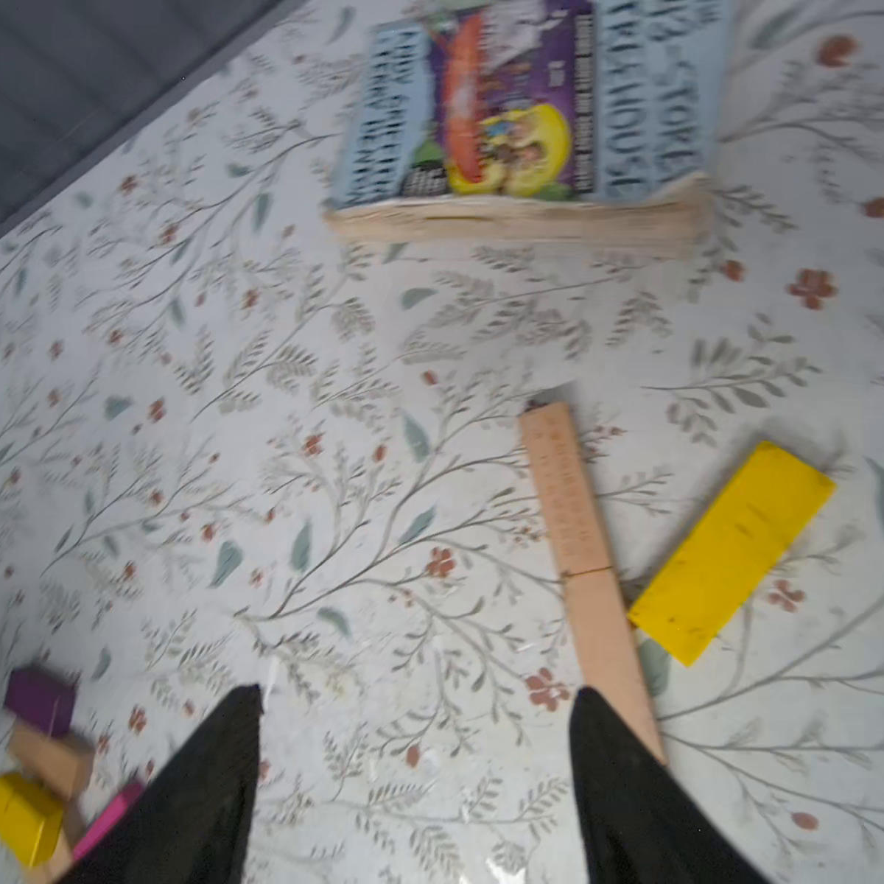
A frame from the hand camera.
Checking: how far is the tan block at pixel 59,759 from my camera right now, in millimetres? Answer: around 346 millimetres
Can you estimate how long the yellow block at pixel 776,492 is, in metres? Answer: around 0.090 metres
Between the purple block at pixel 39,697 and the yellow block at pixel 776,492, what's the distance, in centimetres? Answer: around 47.7 centimetres
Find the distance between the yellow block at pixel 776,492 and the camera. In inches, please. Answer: around 8.0 inches
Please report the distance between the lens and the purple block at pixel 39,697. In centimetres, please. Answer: around 36.1 centimetres
